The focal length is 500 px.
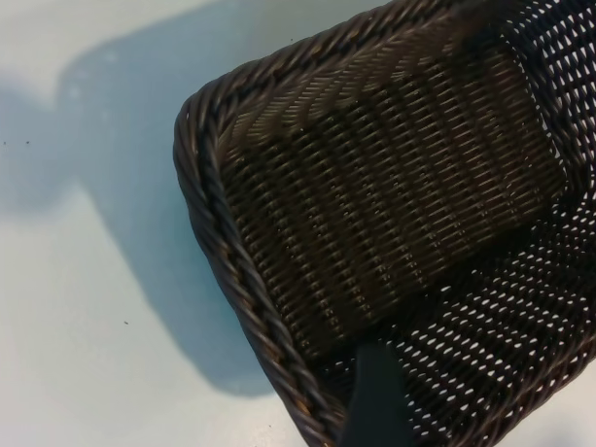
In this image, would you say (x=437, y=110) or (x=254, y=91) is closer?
(x=254, y=91)

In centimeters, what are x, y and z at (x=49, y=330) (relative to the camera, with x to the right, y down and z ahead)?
(-7.7, 3.3, 15.8)

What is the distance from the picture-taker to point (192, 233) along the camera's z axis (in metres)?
0.17

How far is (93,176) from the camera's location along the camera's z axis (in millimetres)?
162

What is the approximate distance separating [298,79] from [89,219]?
0.08 metres

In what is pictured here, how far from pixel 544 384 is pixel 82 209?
155mm

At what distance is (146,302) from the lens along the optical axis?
16.9 centimetres

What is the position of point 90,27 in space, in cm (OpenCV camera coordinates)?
(-6.6, -6.3, 16.1)

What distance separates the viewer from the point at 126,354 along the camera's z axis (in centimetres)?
16.7

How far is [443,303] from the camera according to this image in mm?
181

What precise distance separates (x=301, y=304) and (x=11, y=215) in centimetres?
9.6

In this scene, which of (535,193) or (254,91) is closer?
(254,91)

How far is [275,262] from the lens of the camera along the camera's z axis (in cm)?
17.5

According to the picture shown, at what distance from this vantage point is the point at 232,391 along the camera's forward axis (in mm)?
181

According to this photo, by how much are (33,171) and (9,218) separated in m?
0.02

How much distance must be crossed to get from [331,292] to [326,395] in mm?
46

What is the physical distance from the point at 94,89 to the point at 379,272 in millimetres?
115

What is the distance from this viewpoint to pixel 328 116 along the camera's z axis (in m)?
0.17

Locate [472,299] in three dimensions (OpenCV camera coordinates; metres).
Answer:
(0.062, 0.027, 0.179)

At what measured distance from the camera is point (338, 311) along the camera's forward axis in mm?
180

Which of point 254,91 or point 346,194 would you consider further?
point 346,194
